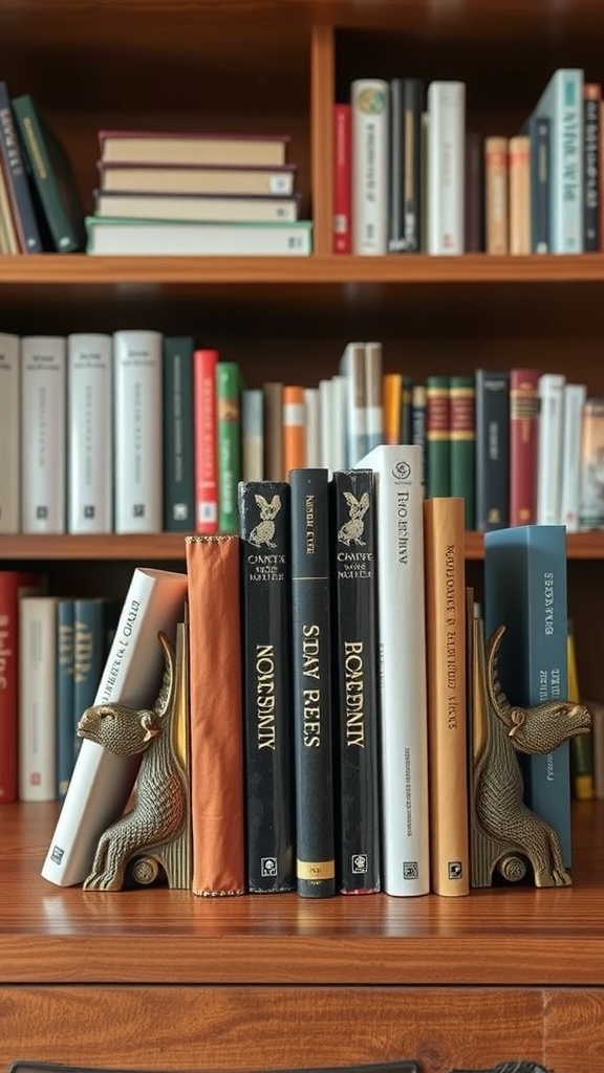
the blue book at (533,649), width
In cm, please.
4 cm
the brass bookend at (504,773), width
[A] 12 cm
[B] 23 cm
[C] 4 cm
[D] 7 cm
D
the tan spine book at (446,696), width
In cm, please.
2 cm
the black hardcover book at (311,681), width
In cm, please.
2 cm
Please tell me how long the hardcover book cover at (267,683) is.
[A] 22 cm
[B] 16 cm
A
